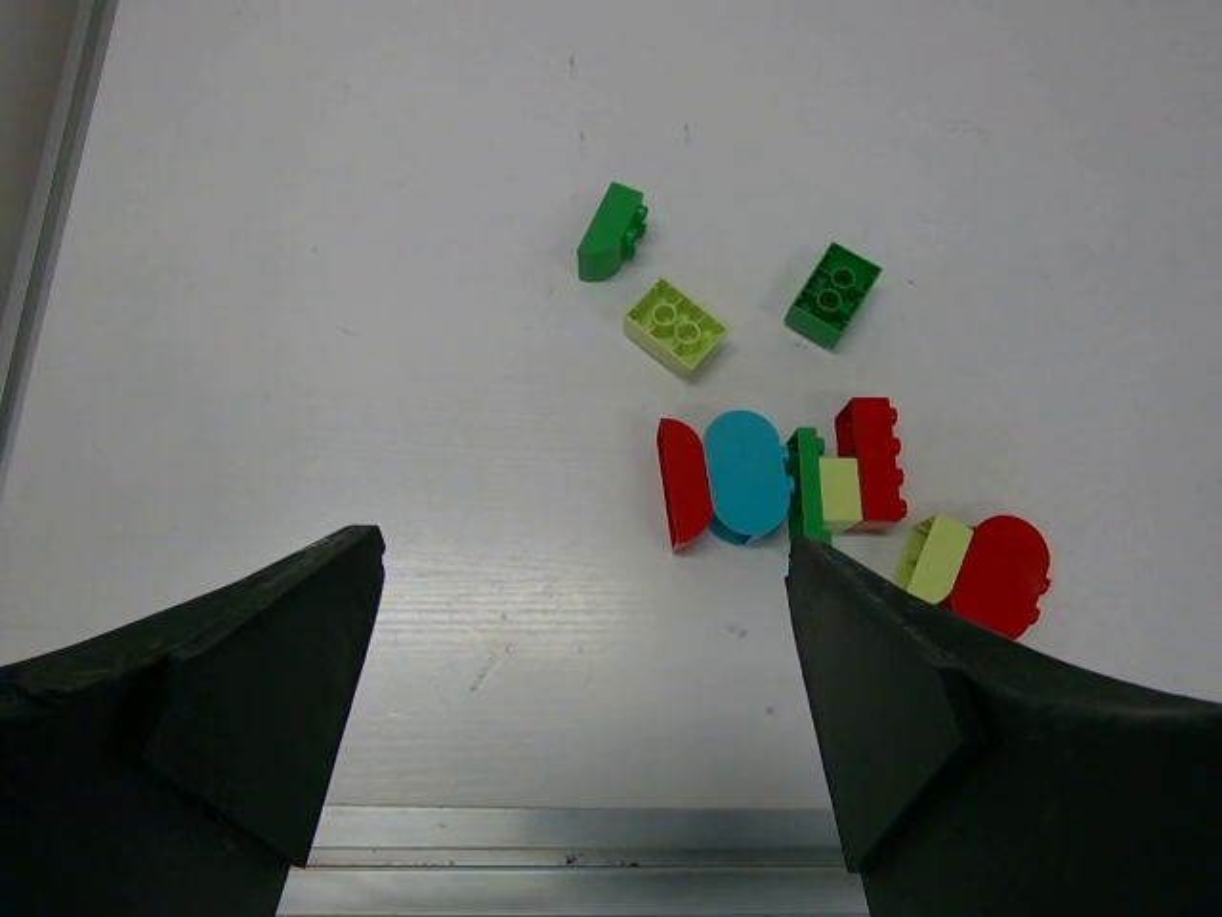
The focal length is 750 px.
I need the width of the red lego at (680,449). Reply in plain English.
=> Probably around 2.2 centimetres.
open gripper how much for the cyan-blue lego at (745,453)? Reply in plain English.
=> 3.7 centimetres, roughly.
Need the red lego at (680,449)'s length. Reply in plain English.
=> Looks like 6.0 centimetres.
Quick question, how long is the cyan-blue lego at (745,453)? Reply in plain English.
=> I'd guess 6.3 centimetres.
